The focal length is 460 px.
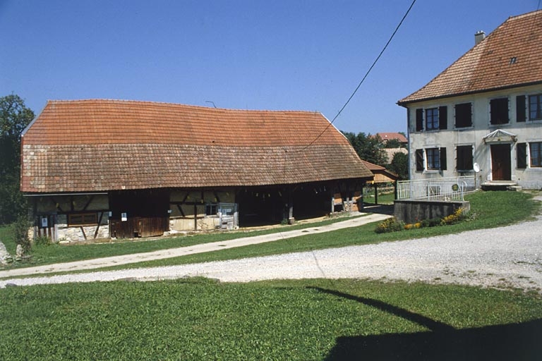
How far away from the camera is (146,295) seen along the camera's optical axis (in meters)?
8.95

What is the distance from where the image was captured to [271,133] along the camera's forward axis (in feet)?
102

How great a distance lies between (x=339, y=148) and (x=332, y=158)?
1.88 metres

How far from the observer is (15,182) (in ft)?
137

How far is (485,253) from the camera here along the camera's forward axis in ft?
37.0

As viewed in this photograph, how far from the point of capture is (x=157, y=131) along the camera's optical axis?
2652 centimetres

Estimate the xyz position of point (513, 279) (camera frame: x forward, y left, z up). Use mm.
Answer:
(8852, -4622, -1890)

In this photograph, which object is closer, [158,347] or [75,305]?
[158,347]

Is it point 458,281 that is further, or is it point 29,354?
point 458,281

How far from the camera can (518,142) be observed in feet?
76.9

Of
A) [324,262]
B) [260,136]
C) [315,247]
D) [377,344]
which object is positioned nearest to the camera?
[377,344]

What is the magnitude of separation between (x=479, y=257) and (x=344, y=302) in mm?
4808

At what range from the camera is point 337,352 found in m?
5.98

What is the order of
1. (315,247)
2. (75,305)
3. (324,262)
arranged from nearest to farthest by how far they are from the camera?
1. (75,305)
2. (324,262)
3. (315,247)

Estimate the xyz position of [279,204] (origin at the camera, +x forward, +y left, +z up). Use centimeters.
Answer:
(2836, -54, -144)

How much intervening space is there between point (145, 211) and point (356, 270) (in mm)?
15363

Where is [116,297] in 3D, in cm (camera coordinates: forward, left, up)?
(886, 294, -224)

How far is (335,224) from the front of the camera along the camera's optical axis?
25.3 metres

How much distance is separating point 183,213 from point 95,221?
172 inches

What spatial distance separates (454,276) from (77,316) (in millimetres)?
7231

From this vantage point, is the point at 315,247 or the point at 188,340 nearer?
the point at 188,340

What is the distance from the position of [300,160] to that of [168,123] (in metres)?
8.41

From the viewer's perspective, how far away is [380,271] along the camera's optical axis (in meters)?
10.6
